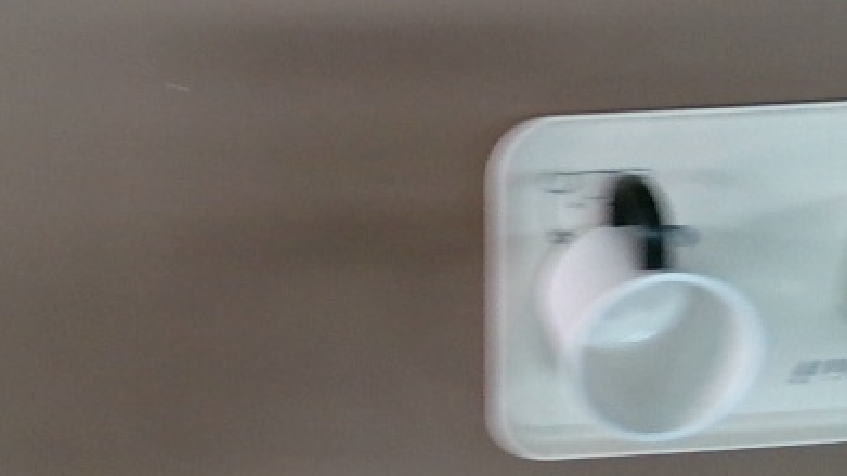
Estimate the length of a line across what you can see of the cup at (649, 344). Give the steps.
Real size ~ 12.4 cm
Endpoints: (539, 279), (740, 399)
Apparent size = sqrt((740 - 539)**2 + (399 - 279)**2) = 234 px
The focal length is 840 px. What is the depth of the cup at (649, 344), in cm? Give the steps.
Distance = focal length * real size / apparent size = 840 * 12.4 / 234 = 44.5 cm
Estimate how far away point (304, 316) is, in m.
0.493
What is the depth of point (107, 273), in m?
0.481
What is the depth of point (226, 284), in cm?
48.5
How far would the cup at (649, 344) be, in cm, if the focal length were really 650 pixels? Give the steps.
Distance = focal length * real size / apparent size = 650 * 12.4 / 234 = 34.4 cm
